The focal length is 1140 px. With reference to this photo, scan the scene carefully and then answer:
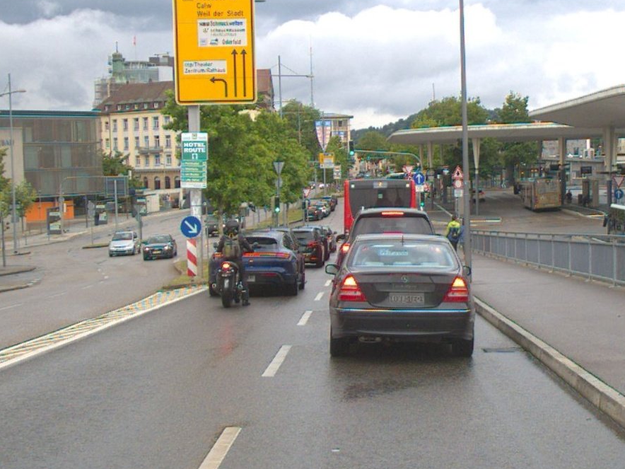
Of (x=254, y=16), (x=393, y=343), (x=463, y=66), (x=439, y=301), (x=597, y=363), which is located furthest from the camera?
(x=254, y=16)

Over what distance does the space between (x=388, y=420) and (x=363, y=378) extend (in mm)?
2484

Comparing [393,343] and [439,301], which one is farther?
[393,343]

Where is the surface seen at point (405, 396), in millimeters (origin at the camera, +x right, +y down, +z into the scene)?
(842, 1397, 10315)

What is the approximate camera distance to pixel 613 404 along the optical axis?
922 centimetres

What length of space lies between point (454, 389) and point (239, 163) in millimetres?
43158

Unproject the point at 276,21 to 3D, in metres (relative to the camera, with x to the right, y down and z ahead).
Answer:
(-1.01, -5.80, 32.77)

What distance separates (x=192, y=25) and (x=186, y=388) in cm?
2332

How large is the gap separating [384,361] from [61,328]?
782 centimetres

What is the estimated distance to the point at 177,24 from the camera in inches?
1298

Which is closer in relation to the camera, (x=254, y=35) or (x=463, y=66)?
(x=463, y=66)

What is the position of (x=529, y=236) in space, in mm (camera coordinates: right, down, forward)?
(6710, 61, 34946)

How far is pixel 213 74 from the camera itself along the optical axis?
1301 inches

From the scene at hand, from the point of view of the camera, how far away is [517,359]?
13.0 meters

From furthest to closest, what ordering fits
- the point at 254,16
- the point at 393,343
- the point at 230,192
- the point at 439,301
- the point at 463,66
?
the point at 230,192, the point at 254,16, the point at 463,66, the point at 393,343, the point at 439,301

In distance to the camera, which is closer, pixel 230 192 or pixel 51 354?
pixel 51 354

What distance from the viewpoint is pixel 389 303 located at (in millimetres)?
12592

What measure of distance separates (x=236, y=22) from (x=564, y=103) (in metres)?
28.5

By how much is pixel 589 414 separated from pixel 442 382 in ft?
7.04

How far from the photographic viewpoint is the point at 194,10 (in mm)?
32949

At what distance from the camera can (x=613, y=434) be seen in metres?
8.30

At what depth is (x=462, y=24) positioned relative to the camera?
27339 mm

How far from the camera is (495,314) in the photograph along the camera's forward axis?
18.1 metres
